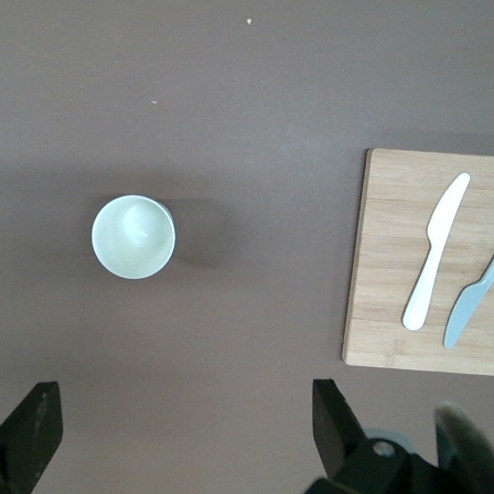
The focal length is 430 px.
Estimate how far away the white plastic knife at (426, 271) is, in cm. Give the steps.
True span ~ 16.8 cm
Edge pixels: (408, 329), (456, 176)
Span in the image = sqrt((456 - 408)**2 + (329 - 176)**2) = 160 px
Depth = focal length * true span / span in the image = 430 * 16.8 / 160 = 45.1 cm
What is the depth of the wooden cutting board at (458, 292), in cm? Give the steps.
True span ~ 23.6 cm
Edge pixels: (453, 372), (468, 155)
Span in the image = sqrt((468 - 453)**2 + (372 - 155)**2) = 218 px
Depth = focal length * true span / span in the image = 430 * 23.6 / 218 = 46.6 cm
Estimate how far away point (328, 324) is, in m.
0.47
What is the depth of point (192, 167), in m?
0.45
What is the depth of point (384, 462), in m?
0.10
